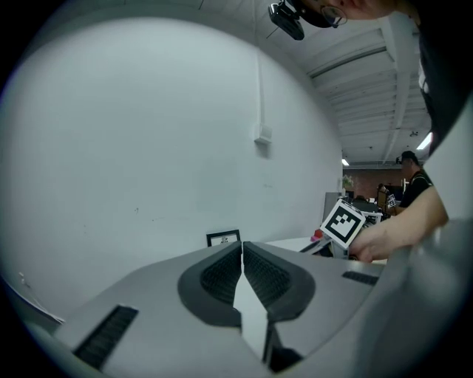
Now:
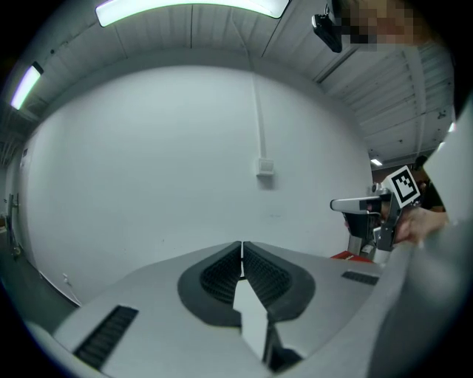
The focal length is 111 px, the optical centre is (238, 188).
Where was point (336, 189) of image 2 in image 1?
[318, 172]
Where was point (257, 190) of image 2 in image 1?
[254, 157]
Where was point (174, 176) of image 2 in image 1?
[159, 124]
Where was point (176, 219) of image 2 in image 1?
[156, 180]
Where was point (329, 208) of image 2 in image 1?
[310, 188]
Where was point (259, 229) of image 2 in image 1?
[253, 199]
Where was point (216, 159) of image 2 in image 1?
[215, 113]
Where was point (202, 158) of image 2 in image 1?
[198, 109]
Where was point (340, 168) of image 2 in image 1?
[321, 155]
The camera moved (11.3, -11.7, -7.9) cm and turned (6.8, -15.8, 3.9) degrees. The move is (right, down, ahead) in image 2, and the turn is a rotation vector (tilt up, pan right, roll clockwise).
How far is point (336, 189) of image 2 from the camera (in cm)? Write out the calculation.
In image 1: (318, 172)
Lens distortion: too large to triangulate
Depth by eye ≈ 77.1 cm
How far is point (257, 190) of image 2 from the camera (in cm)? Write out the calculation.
In image 1: (254, 157)
Lens distortion: small
Corrected for the turn = (254, 157) rotated by (-6.8, 15.8, -3.9) degrees = (285, 167)
Parallax in x = 285 - 257 = 28 px
Pixels from centre = 285 - 238 = 47 px
Depth = (focal length * move right - pixels from centre * move ahead) / parallax = (111 * 11.3 - 47 * (-7.9)) / 28 = (1254.3 - (-371.3)) / 28 = 1625.6 / 28 = 58.1 cm
